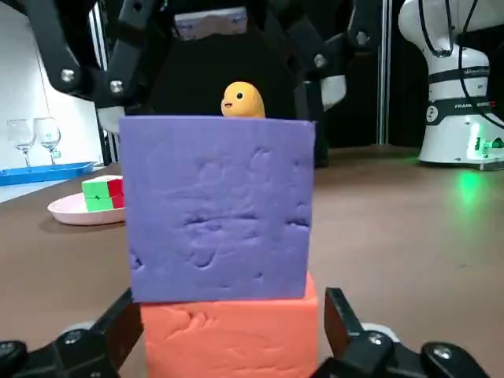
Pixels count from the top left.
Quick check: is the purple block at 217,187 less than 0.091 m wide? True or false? True.
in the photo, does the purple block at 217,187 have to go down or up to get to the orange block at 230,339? Down.
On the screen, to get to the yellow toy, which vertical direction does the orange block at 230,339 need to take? Up.
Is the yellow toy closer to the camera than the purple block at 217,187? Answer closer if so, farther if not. Farther.
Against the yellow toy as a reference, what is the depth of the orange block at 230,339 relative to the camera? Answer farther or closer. Closer.
